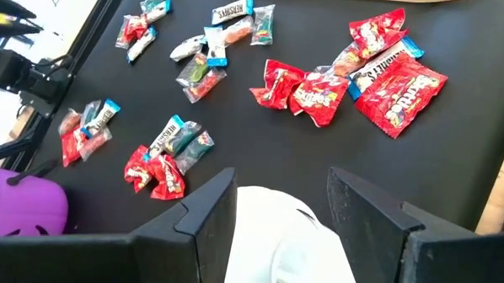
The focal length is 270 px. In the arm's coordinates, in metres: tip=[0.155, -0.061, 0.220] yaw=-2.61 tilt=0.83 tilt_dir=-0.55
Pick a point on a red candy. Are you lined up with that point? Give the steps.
Red candy: at (399, 94)
Spot straight below the gripper: (364, 210)
Gap right in the image ≈ 0.054 m
Gap up in the image ≈ 0.125 m
Image right, in the arm's axes = (cos(yaw), sin(yaw)) = (cos(-2.61), sin(-2.61)) = (-0.862, -0.507)
Image up, in the arm's axes = (-sin(yaw), cos(yaw)) = (0.507, -0.862)
Move = gap right × image right + gap up × image up = 0.054 × (-0.862, -0.507) + 0.125 × (0.507, -0.862) = (0.017, -0.135) m
New position = tip + move = (0.155, -0.061) + (0.017, -0.135) = (0.172, -0.196) m
Length of the move = √(0.017² + (-0.135)²) = 0.136 m
Lined up (within 0.02 m)? 0.136 ≥ 0.02, so no
